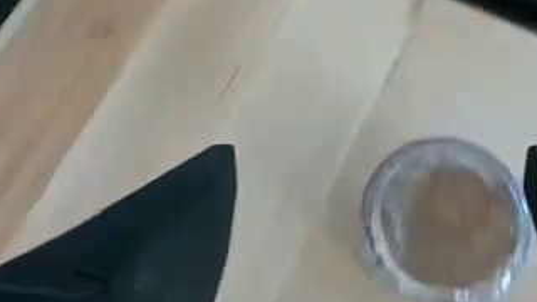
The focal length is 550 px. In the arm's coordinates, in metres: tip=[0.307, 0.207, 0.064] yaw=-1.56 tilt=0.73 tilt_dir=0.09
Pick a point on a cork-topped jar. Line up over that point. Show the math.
Cork-topped jar: at (445, 218)
Where the gripper would land: (378, 211)
Error right in the image ≈ 0.022 m
Error up in the image ≈ -0.003 m
Image right, in the arm's axes = (cos(yaw), sin(yaw)) = (cos(-1.56), sin(-1.56)) = (0.011, -1.000)
Image up, in the arm's axes = (-sin(yaw), cos(yaw)) = (1.000, 0.011)
Move = error right · image right + error up · image up = 0.022 · (0.011, -1.000) + (-0.003) · (1.000, 0.011) = (-0.003, -0.022) m
Target = tip + move = (0.307, 0.207) + (-0.003, -0.022) = (0.304, 0.185) m
Length of the move = √((-0.003)² + (-0.022)²) = 0.022 m
Lined up already (within 0.02 m)? 0.022 ≥ 0.02, so no
